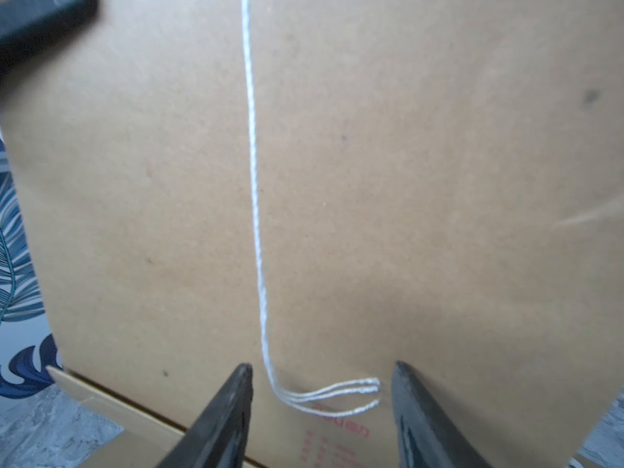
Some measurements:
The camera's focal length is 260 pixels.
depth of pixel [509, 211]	2.8 inches
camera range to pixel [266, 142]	3.5 inches
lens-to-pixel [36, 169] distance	4.9 inches
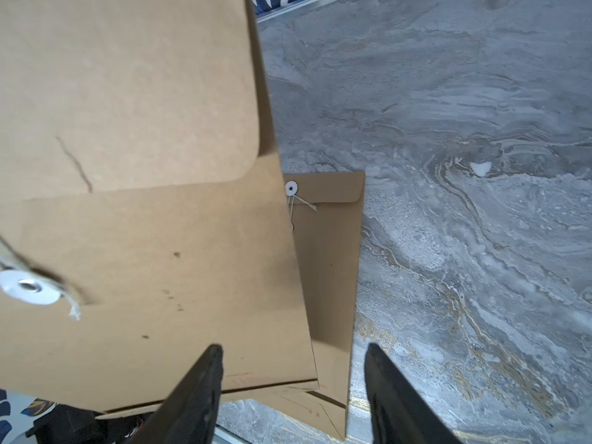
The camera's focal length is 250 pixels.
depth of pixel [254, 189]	3.1 inches
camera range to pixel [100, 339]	5.7 inches
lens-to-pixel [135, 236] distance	3.5 inches
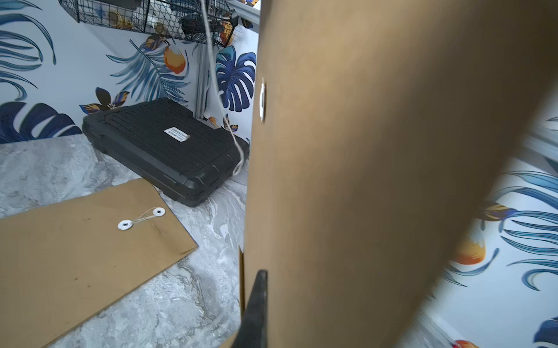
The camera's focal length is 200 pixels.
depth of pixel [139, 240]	15.2 inches
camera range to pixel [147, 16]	17.2 inches
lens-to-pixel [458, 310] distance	17.3 inches
